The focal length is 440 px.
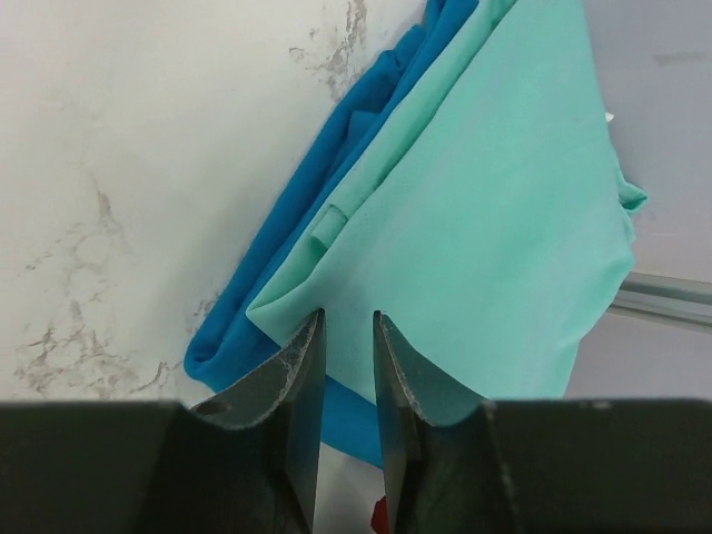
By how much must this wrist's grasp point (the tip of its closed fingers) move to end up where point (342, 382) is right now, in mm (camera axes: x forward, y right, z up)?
(16, -3, -23)

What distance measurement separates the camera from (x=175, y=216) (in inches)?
5.81

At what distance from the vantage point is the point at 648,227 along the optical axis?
32.2 cm

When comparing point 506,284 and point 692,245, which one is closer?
point 506,284

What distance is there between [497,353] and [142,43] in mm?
203

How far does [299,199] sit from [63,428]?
0.14 metres

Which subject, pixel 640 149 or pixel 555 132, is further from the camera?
pixel 640 149

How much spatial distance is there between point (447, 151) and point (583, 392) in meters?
0.29

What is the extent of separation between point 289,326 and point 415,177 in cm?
7.3

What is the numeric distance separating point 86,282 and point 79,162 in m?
0.04

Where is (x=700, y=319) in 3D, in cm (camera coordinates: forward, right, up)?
(34.2, 27.5, -4.1)

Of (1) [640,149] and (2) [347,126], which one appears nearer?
(2) [347,126]

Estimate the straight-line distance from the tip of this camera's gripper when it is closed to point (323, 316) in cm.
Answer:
1.0

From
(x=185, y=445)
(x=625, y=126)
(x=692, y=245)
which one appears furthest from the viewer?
(x=692, y=245)

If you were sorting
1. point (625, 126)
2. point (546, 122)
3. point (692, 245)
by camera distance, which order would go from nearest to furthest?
point (546, 122) → point (625, 126) → point (692, 245)

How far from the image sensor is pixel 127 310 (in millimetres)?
142

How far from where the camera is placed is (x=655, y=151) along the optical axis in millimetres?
266

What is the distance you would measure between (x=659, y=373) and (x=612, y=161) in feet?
0.65

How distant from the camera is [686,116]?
239 millimetres

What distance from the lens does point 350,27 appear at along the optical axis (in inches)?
7.20

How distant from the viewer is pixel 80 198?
5.07 inches

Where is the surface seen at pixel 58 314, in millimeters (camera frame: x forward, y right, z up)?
(129, -89, -14)

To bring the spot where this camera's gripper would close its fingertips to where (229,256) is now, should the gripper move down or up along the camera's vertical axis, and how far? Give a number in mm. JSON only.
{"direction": "up", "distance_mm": 25}

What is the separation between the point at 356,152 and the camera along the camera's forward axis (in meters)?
0.16

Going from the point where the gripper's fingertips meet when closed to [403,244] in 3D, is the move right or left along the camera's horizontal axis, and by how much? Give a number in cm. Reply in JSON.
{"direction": "right", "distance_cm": 2.1}

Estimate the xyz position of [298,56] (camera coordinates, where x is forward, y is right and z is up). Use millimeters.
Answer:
(169, -22, 83)

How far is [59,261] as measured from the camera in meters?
0.13
